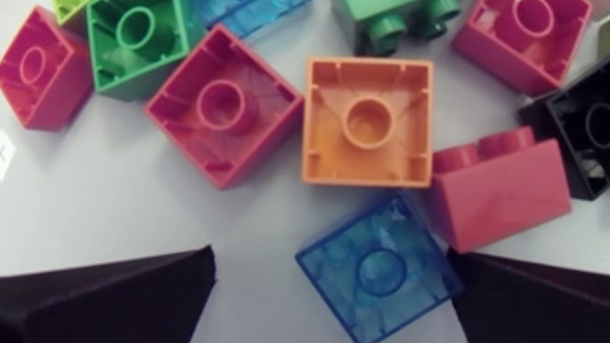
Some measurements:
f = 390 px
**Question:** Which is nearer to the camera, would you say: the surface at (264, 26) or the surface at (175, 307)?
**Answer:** That's the surface at (175, 307).

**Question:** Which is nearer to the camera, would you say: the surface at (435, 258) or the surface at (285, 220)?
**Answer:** That's the surface at (435, 258).

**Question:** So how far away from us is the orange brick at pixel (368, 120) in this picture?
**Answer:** Depth: 9.9 cm.

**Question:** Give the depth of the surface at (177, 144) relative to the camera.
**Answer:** It's about 9.8 cm away.

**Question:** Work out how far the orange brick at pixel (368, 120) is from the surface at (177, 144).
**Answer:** It's about 5.0 cm.

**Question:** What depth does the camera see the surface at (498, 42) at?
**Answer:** Maybe 8.8 cm.

